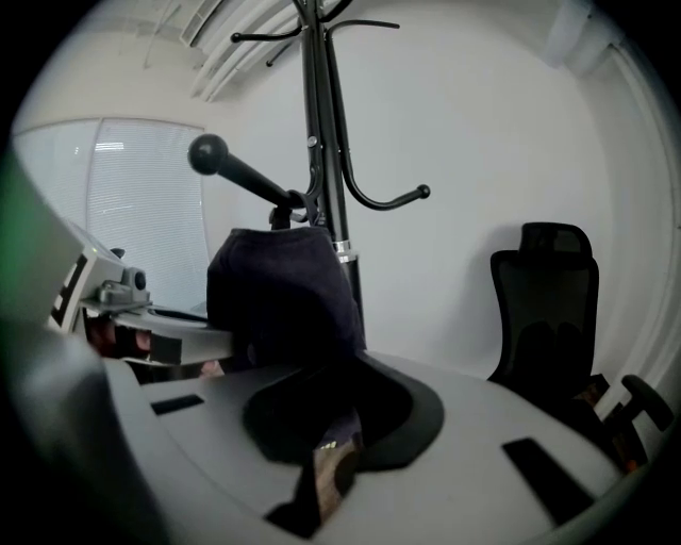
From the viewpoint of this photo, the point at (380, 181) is 28.1 in away.
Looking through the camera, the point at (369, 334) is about 37.7 in away.
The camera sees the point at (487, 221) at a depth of 20.8 in.
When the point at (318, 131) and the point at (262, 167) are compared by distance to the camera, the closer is the point at (318, 131).
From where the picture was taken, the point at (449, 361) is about 28.7 in away.
